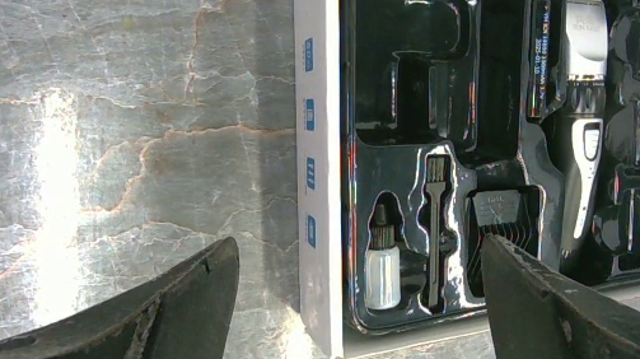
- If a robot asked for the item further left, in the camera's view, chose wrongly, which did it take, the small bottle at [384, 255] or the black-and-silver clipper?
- the black-and-silver clipper
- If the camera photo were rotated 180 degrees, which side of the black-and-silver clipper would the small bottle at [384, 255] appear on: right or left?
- right
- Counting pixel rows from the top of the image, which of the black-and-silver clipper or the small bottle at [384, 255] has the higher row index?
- the small bottle
